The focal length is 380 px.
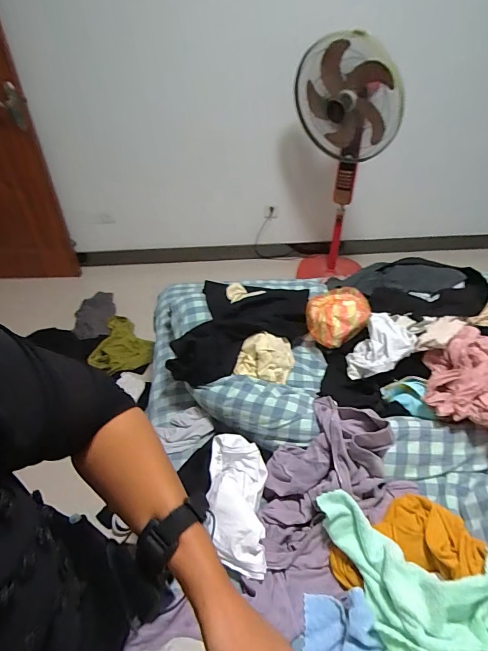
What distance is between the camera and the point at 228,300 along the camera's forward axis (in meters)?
1.14

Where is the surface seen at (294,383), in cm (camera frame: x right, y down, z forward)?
(13.7, 15.9, 102.6)

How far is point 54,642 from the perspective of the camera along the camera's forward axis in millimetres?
293

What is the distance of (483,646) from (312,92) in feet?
5.93

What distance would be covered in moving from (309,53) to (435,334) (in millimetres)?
1267

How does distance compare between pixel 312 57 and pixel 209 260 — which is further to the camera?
pixel 209 260

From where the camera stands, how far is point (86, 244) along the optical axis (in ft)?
7.57

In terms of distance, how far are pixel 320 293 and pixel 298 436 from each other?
55.9 cm

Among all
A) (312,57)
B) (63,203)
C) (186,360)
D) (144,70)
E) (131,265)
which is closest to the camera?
(186,360)

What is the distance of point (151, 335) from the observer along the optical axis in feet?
6.29

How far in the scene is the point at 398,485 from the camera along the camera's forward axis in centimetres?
82.7

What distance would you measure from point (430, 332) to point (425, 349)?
0.08m

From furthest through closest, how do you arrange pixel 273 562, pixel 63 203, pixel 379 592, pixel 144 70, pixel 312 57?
pixel 63 203
pixel 312 57
pixel 144 70
pixel 273 562
pixel 379 592

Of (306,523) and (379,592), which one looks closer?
(379,592)

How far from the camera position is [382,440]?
2.496ft

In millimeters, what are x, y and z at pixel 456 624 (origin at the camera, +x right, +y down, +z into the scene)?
(359, 505, 642)

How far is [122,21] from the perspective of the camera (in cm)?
97.2

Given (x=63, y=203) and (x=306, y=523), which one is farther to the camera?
(x=63, y=203)

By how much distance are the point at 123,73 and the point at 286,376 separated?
108.8 centimetres

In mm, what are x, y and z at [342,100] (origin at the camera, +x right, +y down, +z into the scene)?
(405, -927, 1568)

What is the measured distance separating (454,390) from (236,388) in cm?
50.5

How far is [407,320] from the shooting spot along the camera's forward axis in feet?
3.50

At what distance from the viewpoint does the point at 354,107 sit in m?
1.57
